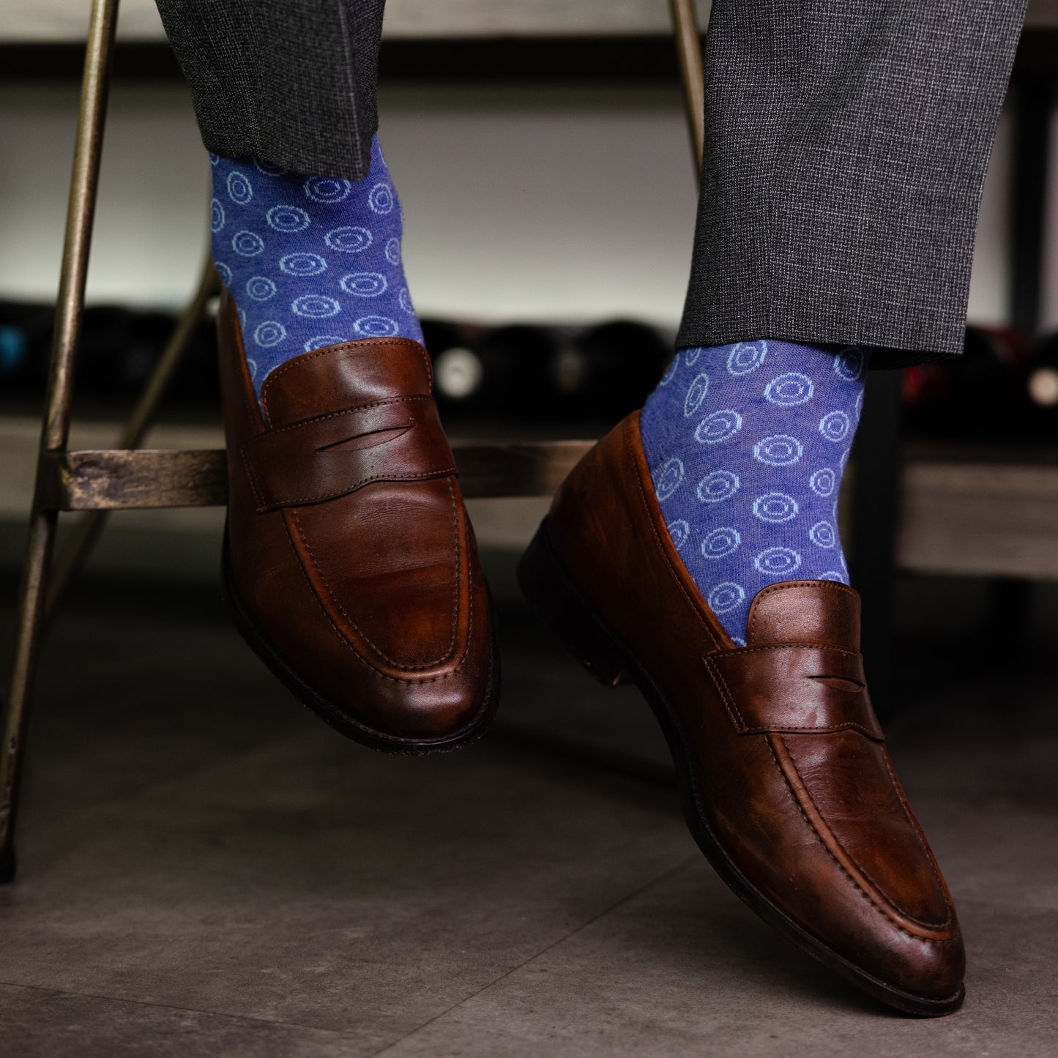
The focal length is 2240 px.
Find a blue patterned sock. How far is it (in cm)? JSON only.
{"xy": [755, 465], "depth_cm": 93.5}
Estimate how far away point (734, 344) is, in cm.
93.9
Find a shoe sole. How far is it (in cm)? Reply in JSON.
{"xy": [619, 671], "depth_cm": 98.4}
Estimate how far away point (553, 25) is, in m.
1.34
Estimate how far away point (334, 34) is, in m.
0.88
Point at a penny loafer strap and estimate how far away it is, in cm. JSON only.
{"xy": [347, 453], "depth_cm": 92.6}
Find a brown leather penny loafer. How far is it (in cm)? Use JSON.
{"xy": [755, 734], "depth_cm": 88.7}
